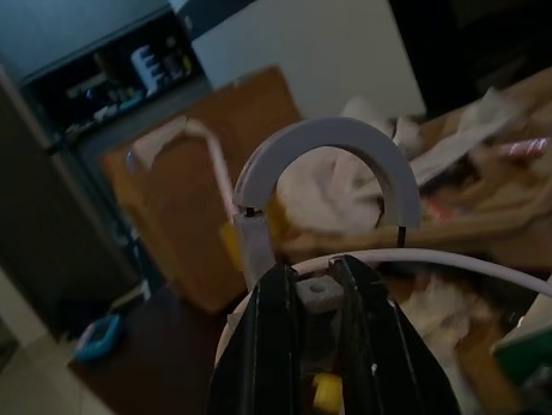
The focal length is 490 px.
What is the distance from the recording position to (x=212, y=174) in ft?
1.867

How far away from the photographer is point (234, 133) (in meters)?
0.586

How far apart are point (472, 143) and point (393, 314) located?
40.2cm

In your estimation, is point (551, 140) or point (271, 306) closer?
point (271, 306)

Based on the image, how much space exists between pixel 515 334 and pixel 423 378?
24.8 centimetres

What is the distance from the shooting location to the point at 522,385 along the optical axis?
0.287 meters

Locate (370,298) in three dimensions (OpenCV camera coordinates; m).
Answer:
(0.017, 0.016, 0.086)

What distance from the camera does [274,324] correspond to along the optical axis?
0.263 ft

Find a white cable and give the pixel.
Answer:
(480, 266)

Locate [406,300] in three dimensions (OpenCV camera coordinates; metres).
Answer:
(0.113, 0.080, 0.424)

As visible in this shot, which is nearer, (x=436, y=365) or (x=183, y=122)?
(x=436, y=365)

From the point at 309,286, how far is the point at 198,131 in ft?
1.565

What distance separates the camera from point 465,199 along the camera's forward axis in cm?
39.3

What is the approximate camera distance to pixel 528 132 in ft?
1.376

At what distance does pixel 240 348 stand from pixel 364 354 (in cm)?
1.9

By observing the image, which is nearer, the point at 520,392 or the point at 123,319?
the point at 520,392

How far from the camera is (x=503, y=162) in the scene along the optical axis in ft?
1.311

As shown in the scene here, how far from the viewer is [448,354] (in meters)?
0.347
